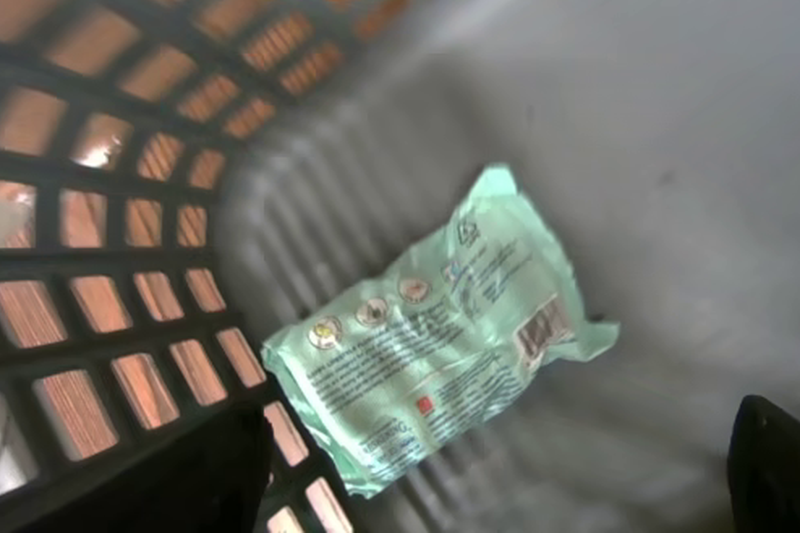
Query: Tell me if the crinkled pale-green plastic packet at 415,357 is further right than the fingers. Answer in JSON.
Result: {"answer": false}
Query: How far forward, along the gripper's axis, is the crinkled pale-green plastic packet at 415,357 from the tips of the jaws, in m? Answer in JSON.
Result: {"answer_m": 0.088}
